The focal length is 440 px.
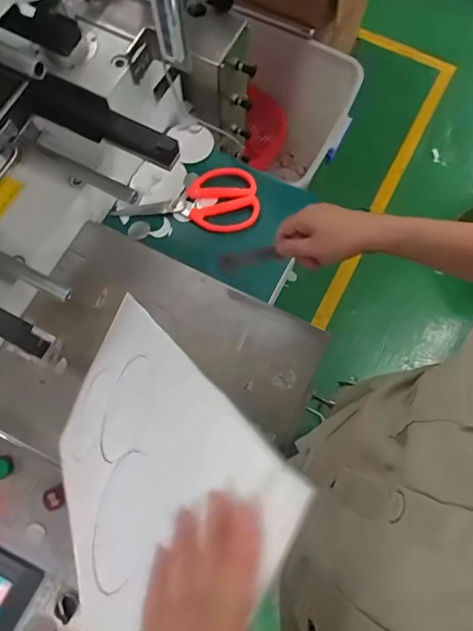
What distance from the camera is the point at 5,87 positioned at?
56.0cm

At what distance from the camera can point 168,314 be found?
0.587 meters

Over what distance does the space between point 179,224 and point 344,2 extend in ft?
3.263

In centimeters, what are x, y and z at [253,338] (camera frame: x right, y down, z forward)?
(2.3, 3.1, 59.2)

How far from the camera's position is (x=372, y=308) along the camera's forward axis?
1.460m

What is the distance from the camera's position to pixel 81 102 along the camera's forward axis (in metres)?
0.536

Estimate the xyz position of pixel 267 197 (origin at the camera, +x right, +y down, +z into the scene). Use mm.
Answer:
(48, -181, 677)

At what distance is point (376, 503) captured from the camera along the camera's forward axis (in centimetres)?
26.1

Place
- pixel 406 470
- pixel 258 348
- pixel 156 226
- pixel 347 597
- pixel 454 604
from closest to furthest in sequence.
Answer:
pixel 454 604
pixel 347 597
pixel 406 470
pixel 258 348
pixel 156 226

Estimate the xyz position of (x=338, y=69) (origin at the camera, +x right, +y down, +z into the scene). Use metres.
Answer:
(0.307, -0.740, 1.329)

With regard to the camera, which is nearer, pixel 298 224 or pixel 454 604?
pixel 454 604

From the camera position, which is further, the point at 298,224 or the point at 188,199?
the point at 188,199

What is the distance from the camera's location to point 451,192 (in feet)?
5.440

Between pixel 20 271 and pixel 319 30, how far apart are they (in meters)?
1.185

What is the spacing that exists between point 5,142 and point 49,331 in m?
0.248

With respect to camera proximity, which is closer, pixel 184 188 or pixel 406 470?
pixel 406 470

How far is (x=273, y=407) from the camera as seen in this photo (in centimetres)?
56.5

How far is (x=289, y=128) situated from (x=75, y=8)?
100.5 centimetres

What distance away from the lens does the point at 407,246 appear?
1.428 feet

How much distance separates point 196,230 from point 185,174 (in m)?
0.101

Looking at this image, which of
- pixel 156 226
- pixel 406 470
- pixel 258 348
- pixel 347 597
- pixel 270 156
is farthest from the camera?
pixel 270 156

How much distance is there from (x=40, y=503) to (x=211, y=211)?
471 mm

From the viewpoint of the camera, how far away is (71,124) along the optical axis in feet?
1.852
